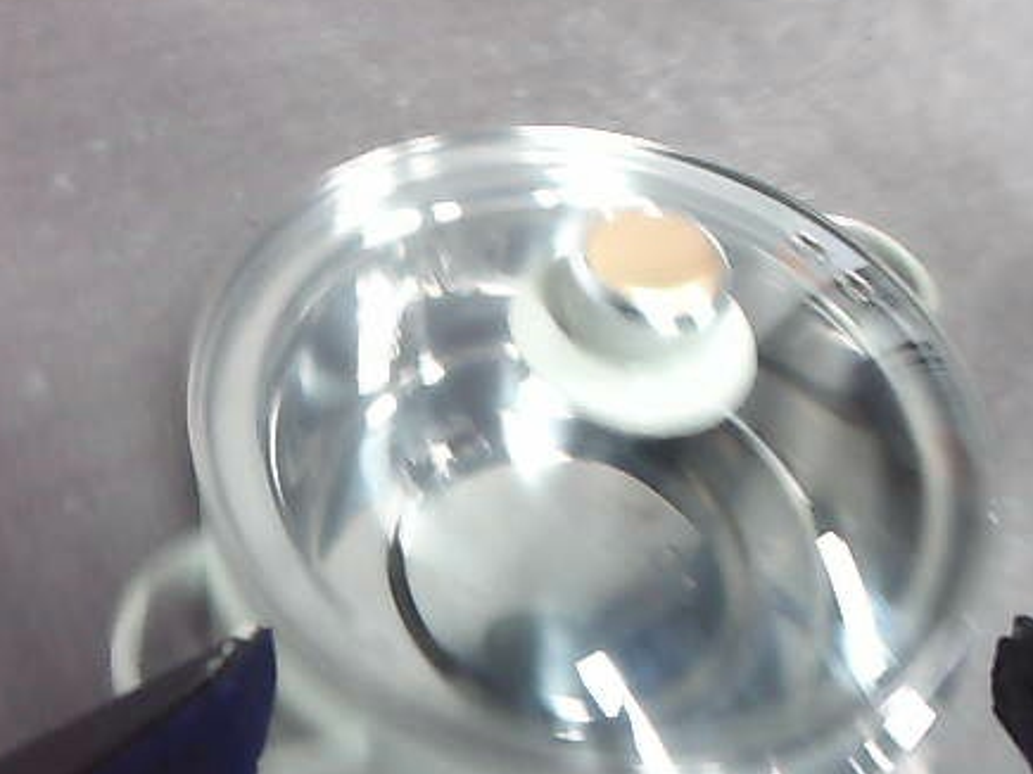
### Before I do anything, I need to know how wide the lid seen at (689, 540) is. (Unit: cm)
around 23.5 centimeters

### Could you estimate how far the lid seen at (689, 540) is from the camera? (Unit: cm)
around 44.4 centimeters

